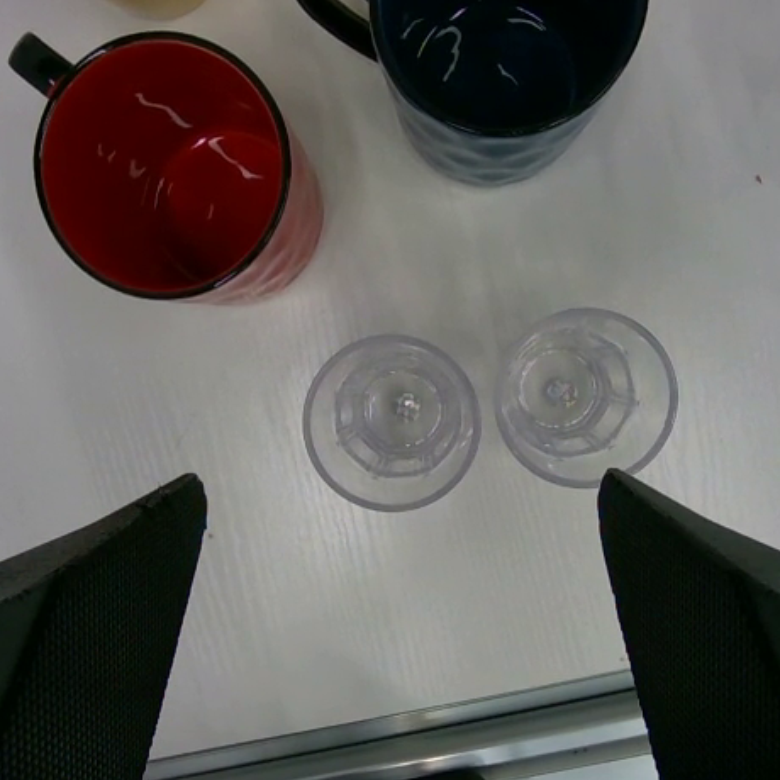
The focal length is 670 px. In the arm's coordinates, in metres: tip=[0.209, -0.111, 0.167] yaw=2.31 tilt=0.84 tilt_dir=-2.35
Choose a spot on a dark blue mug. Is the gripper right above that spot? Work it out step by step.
Dark blue mug: at (497, 77)
Going straight down, the gripper lands at: (420, 430)
Error right in the picture: about 0.035 m
Error up in the picture: about 0.157 m
Picture right, in the arm's axes = (cos(yaw), sin(yaw)) = (cos(2.31), sin(2.31)) = (-0.674, 0.739)
Picture up, in the arm's axes = (-sin(yaw), cos(yaw)) = (-0.739, -0.674)
Move = error right * picture right + error up * picture up = 0.035 * (-0.674, 0.739) + 0.157 * (-0.739, -0.674) = (-0.140, -0.080) m
Target = tip + move = (0.209, -0.111) + (-0.140, -0.080) = (0.069, -0.191) m
Length of the move = sqrt((-0.140)^2 + (-0.080)^2) = 0.161 m
Lined up (within 0.02 m)? 0.161 >= 0.02, so no
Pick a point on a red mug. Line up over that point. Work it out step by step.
Red mug: at (177, 183)
Going straight down, the gripper lands at: (420, 430)
Error right in the picture: about -0.108 m
Error up in the picture: about 0.112 m
Picture right, in the arm's axes = (cos(yaw), sin(yaw)) = (cos(2.31), sin(2.31)) = (-0.674, 0.739)
Picture up, in the arm's axes = (-sin(yaw), cos(yaw)) = (-0.739, -0.674)
Move = error right * picture right + error up * picture up = -0.108 * (-0.674, 0.739) + 0.112 * (-0.739, -0.674) = (-0.010, -0.155) m
Target = tip + move = (0.209, -0.111) + (-0.010, -0.155) = (0.199, -0.266) m
Length of the move = sqrt((-0.010)^2 + (-0.155)^2) = 0.155 m
Lined up before the move (within 0.02 m)? 0.155 >= 0.02, so no
